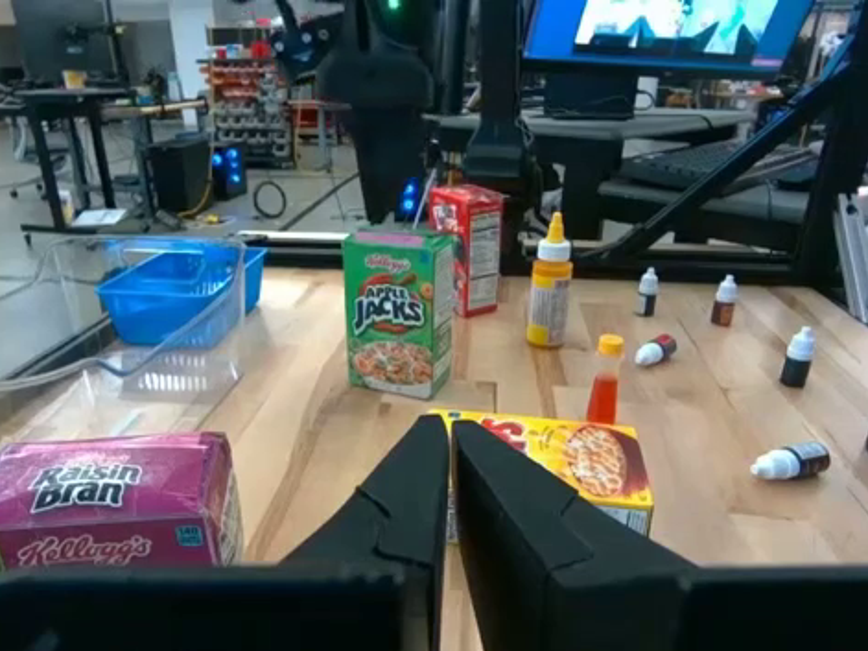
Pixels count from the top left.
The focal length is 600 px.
<question>From the pink Raisin Bran mini box located at (117, 500), which vertical direction in the image leads to the red box located at (465, 205)? Say up or down. Format: JSON</question>
<answer>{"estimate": "up"}</answer>
<question>If the pink Raisin Bran mini box located at (117, 500) were picked up and set down at the red box located at (465, 205), which way would it have moved across the image: left or right? Format: JSON</question>
<answer>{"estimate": "right"}</answer>
<question>To bring the pink Raisin Bran mini box located at (117, 500) to the green box located at (398, 264), should the robot move it toward the left or the right side of the image? Format: JSON</question>
<answer>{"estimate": "right"}</answer>
